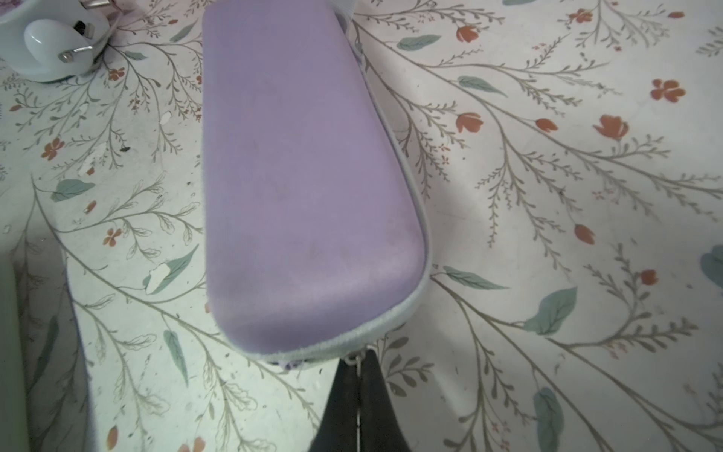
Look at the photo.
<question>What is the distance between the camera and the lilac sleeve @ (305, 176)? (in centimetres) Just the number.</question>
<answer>9.2</answer>
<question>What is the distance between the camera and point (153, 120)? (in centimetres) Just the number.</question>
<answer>19.2</answer>
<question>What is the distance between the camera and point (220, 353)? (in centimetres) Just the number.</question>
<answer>12.4</answer>
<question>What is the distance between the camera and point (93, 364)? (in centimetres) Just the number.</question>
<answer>13.1</answer>
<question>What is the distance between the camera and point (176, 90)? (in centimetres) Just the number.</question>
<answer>20.1</answer>
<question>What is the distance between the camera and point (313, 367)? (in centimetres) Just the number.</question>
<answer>11.7</answer>
